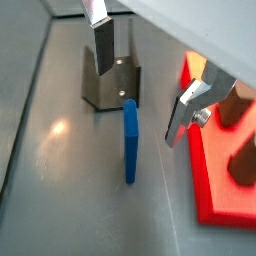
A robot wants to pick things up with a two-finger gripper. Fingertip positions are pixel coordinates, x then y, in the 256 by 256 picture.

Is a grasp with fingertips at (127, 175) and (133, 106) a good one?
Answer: Yes

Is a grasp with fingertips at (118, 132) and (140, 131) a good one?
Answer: Yes

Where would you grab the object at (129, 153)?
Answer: [[115, 138], [145, 136]]

